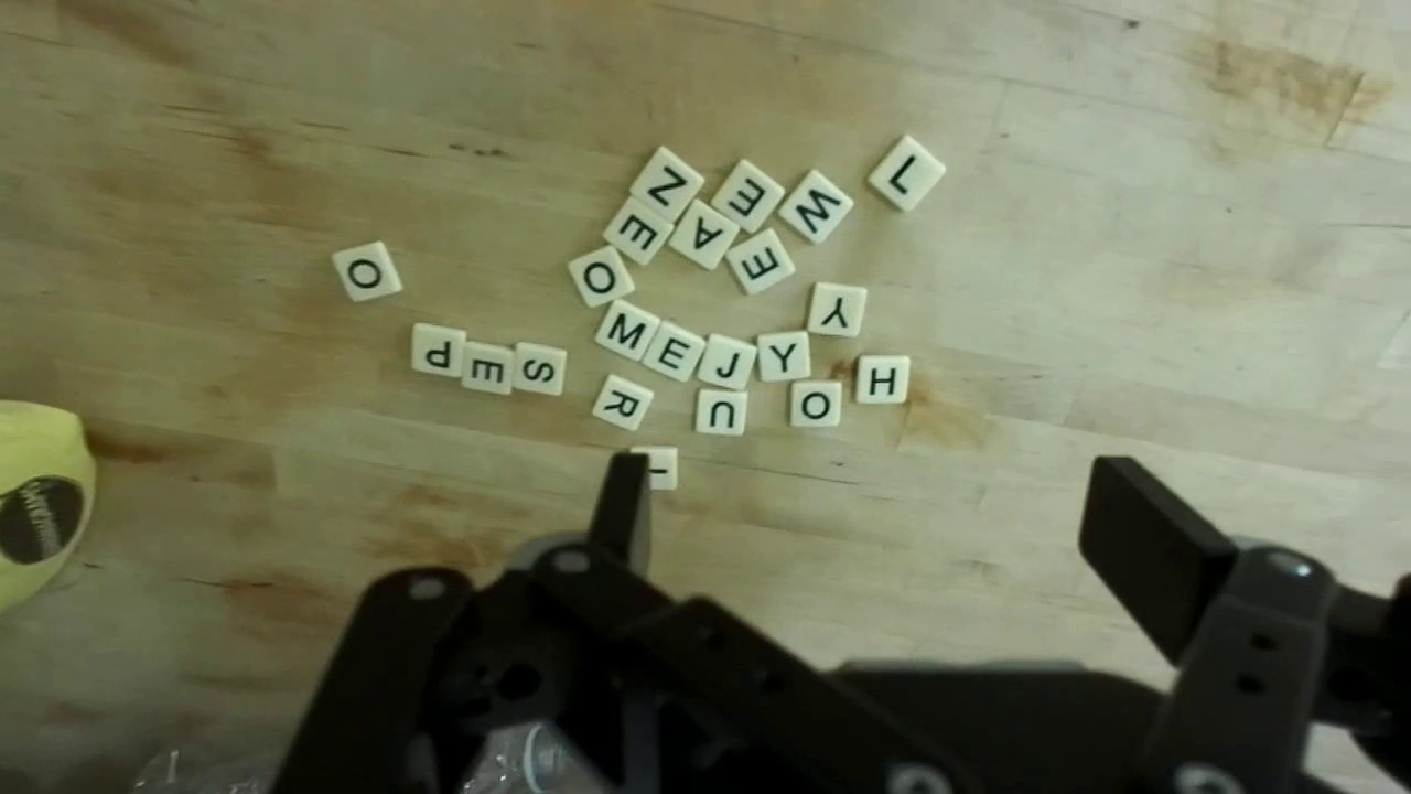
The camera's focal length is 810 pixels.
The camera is 10.9 inches above the table.
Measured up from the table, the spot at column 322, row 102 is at 0.0 inches.
